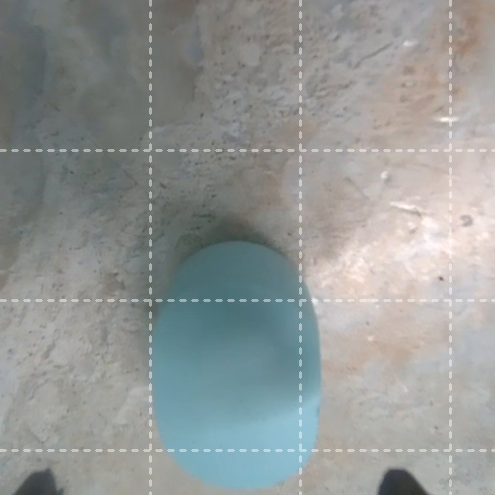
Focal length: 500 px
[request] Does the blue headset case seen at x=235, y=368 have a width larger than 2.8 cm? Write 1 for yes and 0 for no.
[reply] 1
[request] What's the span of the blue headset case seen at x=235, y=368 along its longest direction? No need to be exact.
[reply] Maybe 6 cm.
